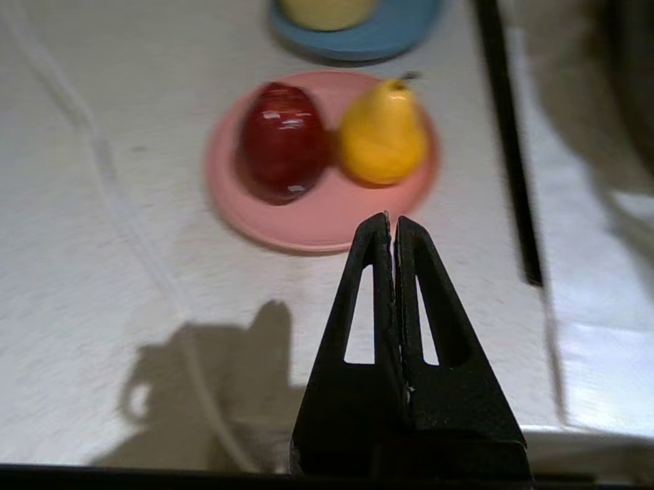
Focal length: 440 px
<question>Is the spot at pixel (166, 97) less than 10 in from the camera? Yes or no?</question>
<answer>No</answer>
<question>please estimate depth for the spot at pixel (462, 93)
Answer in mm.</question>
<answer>413 mm</answer>
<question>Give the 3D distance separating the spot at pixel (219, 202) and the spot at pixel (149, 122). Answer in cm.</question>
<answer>13.3 cm</answer>
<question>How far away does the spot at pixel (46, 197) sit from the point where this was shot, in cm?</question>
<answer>37.2 cm</answer>
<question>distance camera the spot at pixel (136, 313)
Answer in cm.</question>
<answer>31.4 cm</answer>
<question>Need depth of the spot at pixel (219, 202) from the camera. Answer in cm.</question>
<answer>34.0 cm</answer>
